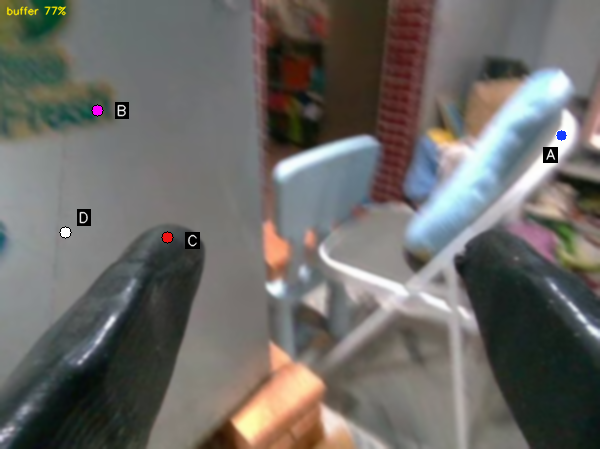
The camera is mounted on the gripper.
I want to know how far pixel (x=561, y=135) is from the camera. ~67.6 cm.
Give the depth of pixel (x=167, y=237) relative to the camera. ~9.1 cm.
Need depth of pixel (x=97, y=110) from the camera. ~44.8 cm.
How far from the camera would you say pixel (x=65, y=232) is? ~45.3 cm.
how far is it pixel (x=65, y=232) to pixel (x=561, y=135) ~74.6 cm.
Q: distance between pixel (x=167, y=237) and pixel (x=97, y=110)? ~42.6 cm.
